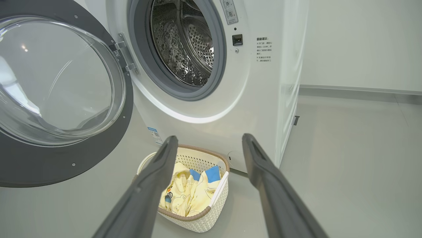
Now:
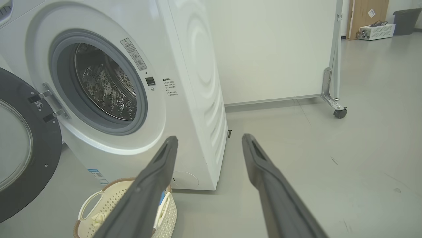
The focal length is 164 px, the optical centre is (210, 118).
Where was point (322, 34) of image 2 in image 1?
out of view
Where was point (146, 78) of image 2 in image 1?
[233, 36]
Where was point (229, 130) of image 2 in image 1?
[296, 116]
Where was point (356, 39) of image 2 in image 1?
out of view
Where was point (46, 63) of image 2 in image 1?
[124, 11]
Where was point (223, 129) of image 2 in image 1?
[293, 113]
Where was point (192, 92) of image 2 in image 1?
[286, 61]
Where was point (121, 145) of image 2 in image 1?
[183, 111]
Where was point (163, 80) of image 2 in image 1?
[257, 40]
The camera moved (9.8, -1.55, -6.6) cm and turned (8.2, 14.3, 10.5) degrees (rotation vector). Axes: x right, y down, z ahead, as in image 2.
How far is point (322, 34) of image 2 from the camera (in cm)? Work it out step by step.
Same point in image 1: out of view, so can't triangulate
Depth ≈ 81.5 cm
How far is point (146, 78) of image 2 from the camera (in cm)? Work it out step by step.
Same point in image 1: (233, 36)
Lens distortion: small
Corrected for the turn = (233, 36) rotated by (-8.2, -14.3, -10.5) degrees = (179, 64)
Disparity in x = 179 − 146 = 33 px
Pixels from centre = 179 − 210 = -31 px
Depth = (focal length × move right − pixels from centre × move ahead) / disparity = (164 × 9.8 − (-31) × (-6.6)) / 33 = (1607.2 − 204.6) / 33 = 1402.6 / 33 = 42.5 cm
